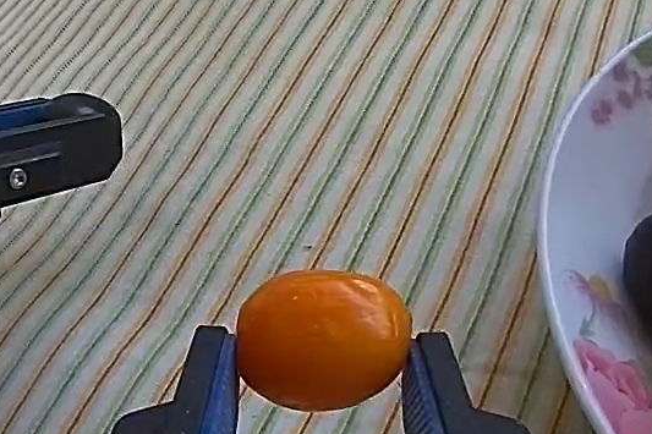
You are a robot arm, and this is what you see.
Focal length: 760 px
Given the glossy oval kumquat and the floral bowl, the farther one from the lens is the floral bowl.
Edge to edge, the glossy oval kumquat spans 3cm.
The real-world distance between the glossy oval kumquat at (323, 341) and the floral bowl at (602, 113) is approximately 11cm.
